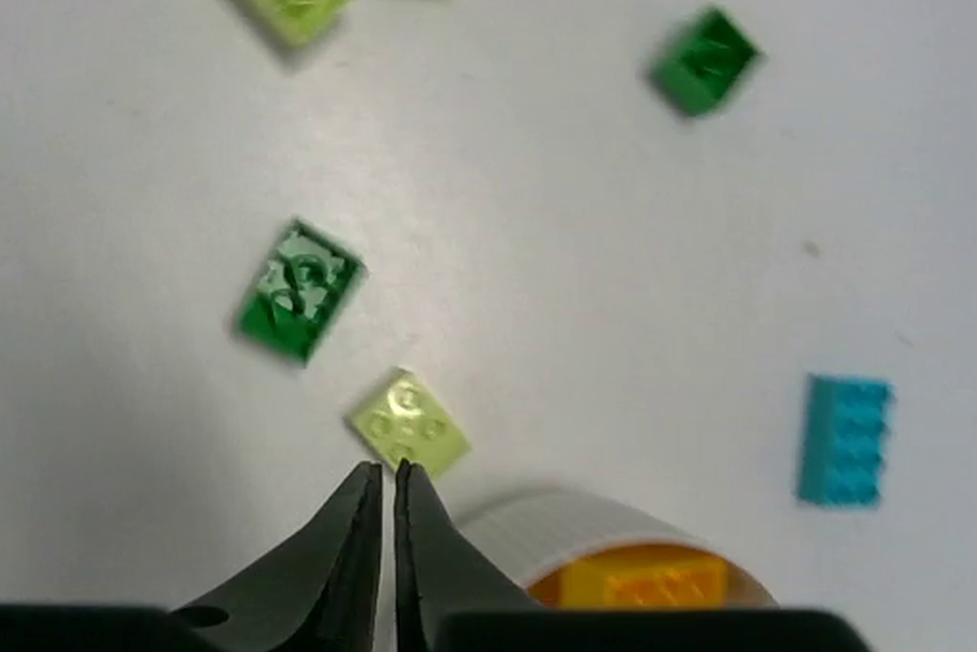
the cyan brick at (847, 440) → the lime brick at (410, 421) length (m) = 0.215
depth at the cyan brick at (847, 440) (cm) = 35.7
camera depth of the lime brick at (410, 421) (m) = 0.308
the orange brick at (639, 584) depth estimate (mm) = 248
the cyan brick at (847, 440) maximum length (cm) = 6.2
